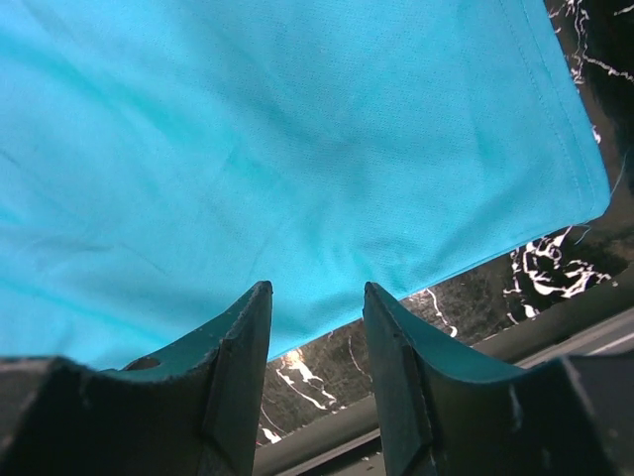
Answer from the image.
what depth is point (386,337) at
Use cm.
10.2 centimetres
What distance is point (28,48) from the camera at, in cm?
19.4 centimetres
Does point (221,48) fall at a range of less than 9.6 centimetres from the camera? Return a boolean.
False
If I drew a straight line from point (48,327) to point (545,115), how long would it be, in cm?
31.6 centimetres
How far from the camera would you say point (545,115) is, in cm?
20.5 centimetres
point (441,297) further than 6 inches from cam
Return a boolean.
True
